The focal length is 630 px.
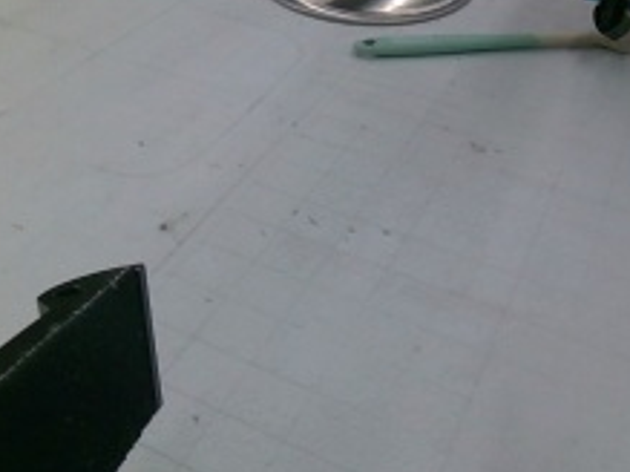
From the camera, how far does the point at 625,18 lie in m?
0.337

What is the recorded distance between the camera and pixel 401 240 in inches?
9.91

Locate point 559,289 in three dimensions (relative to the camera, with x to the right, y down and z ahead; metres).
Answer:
(0.095, 0.021, 0.231)

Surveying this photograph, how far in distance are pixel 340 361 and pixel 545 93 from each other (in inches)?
7.95

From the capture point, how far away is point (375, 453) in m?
0.188

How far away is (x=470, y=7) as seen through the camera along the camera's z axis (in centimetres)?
39.8

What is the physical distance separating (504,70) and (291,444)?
0.247 m

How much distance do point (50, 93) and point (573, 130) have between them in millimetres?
263

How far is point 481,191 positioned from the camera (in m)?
0.272

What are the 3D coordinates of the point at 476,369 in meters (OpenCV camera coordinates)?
(0.055, 0.046, 0.207)

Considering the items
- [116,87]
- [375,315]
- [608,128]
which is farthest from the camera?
[116,87]

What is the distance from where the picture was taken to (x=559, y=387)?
20.1 centimetres

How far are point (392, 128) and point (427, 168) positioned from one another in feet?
0.110

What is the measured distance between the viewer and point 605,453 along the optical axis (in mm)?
184

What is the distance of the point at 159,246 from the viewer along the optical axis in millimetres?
252

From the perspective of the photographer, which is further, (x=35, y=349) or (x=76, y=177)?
(x=76, y=177)

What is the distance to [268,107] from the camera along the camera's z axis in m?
0.319

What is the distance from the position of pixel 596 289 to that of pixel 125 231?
18.7 cm

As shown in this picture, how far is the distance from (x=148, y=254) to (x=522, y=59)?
0.237 metres

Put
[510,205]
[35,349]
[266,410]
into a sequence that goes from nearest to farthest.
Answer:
[35,349] → [266,410] → [510,205]

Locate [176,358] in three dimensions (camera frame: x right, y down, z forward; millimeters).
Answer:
(-45, 41, 215)

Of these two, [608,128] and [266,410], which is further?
[608,128]

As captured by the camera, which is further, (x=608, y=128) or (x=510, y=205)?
(x=608, y=128)
